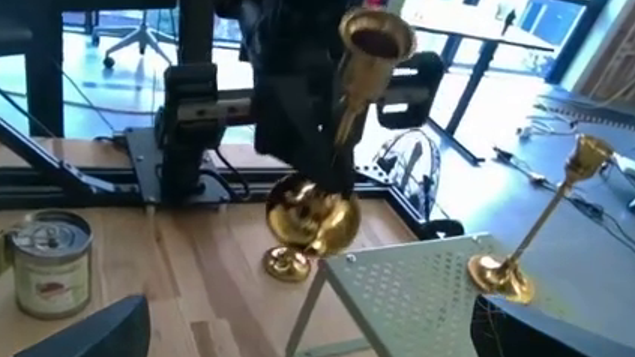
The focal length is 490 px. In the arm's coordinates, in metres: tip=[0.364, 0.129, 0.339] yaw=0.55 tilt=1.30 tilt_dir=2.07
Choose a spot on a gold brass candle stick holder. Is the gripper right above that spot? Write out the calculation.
Gold brass candle stick holder: pixel (497, 275)
Going straight down, the gripper lands: below the image
Offset right in the image ≈ 0.239 m
Offset up in the image ≈ 0.273 m
Image right, in the arm's axes = (cos(yaw), sin(yaw)) = (cos(0.55), sin(0.55)) = (0.853, 0.523)
Image up, in the arm's axes = (-sin(yaw), cos(yaw)) = (-0.523, 0.853)
Move = offset right * image right + offset up * image up = 0.239 * (0.853, 0.523) + 0.273 * (-0.523, 0.853) = (0.061, 0.358) m
Target = tip + move = (0.364, 0.129) + (0.061, 0.358) = (0.425, 0.487) m
Distance to move = sqrt(0.061^2 + 0.358^2) = 0.363 m
Lined up (within 0.02 m)? 0.363 >= 0.02, so no
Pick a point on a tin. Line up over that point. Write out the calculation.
Tin: pixel (50, 242)
Going straight down, the gripper lands: below the image
Offset right in the image ≈ -0.194 m
Offset up in the image ≈ 0.301 m
Image right, in the arm's axes = (cos(yaw), sin(yaw)) = (cos(0.55), sin(0.55)) = (0.853, 0.523)
Image up, in the arm's axes = (-sin(yaw), cos(yaw)) = (-0.523, 0.853)
Move = offset right * image right + offset up * image up = -0.194 * (0.853, 0.523) + 0.301 * (-0.523, 0.853) = (-0.323, 0.155) m
Target = tip + move = (0.364, 0.129) + (-0.323, 0.155) = (0.041, 0.284) m
Distance to move = sqrt((-0.323)^2 + 0.155^2) = 0.358 m
Lined up before the move (within 0.02 m)? 0.358 >= 0.02, so no
